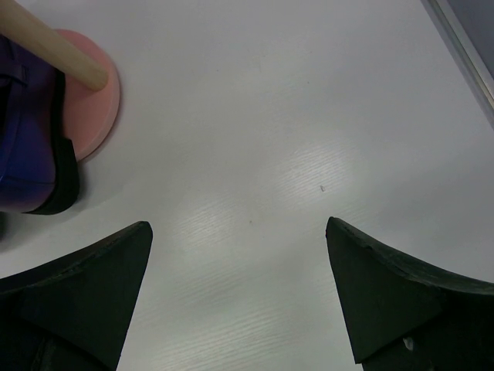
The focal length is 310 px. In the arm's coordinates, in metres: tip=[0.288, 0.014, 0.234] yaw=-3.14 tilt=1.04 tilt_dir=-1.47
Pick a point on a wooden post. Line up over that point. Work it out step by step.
Wooden post: at (21, 27)
Where the gripper would land: (275, 231)
Offset right in the picture ≈ -0.198 m
Offset up in the picture ≈ 0.171 m
Picture right, in the arm's axes = (cos(yaw), sin(yaw)) = (cos(-3.14), sin(-3.14)) = (-1.000, -0.002)
Picture up, in the arm's axes = (-sin(yaw), cos(yaw)) = (0.002, -1.000)
Move = offset right · picture right + offset up · picture up = -0.198 · (-1.000, -0.002) + 0.171 · (0.002, -1.000) = (0.198, -0.171) m
Goal = tip + move = (0.288, 0.014) + (0.198, -0.171) = (0.486, -0.157) m
Distance to move = √(0.198² + (-0.171)²) = 0.262 m
Lined up before the move (within 0.02 m)? 0.262 ≥ 0.02, so no
